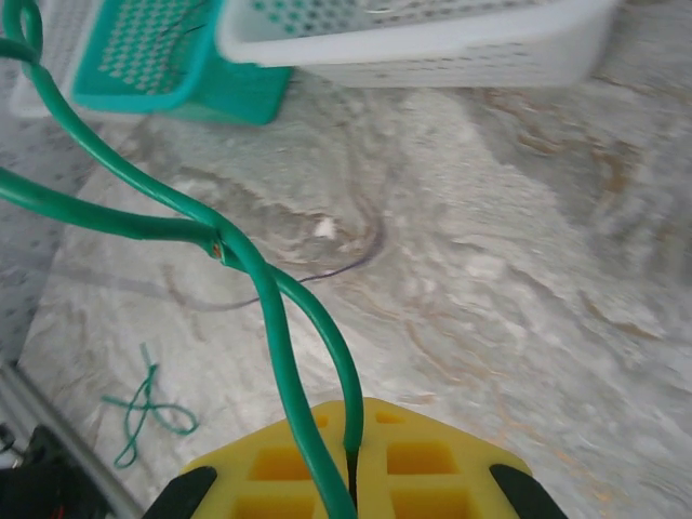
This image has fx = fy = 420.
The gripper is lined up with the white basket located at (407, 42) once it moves 2.7 cm to the right and 8.0 cm up.
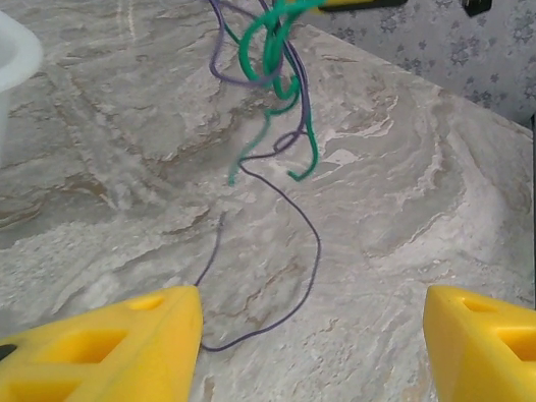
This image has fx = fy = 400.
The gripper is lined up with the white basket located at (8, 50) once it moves 18.0 cm to the left and 2.9 cm up.
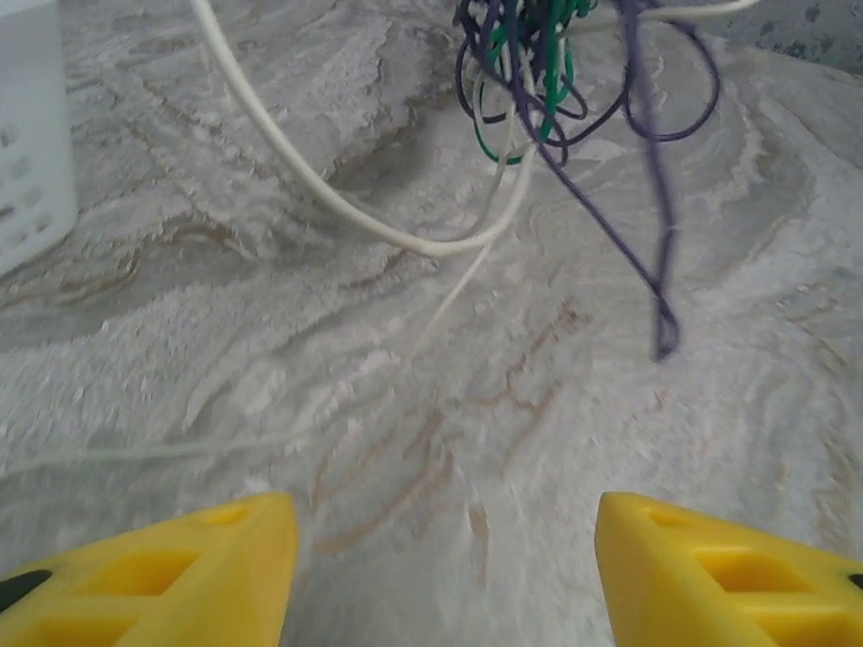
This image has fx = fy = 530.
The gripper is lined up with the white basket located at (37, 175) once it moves 14.2 cm to the left and 4.0 cm up.
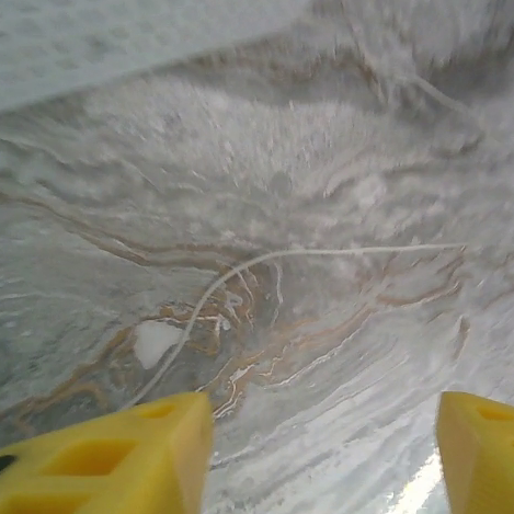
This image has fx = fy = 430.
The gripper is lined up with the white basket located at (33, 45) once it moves 13.4 cm to the left and 7.4 cm up.
